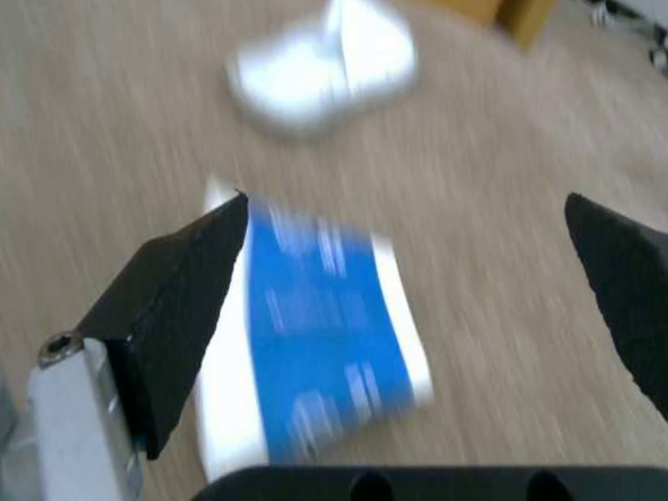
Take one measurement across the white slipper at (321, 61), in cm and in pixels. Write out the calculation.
Physical size ≈ 11.4 cm
Edge pixels: (293, 25), (358, 108)
Size in the image = √((358 − 293)² + (108 − 25)²) = 105 px
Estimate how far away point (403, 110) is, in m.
0.423
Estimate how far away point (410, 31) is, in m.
0.560
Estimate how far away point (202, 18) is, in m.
0.369
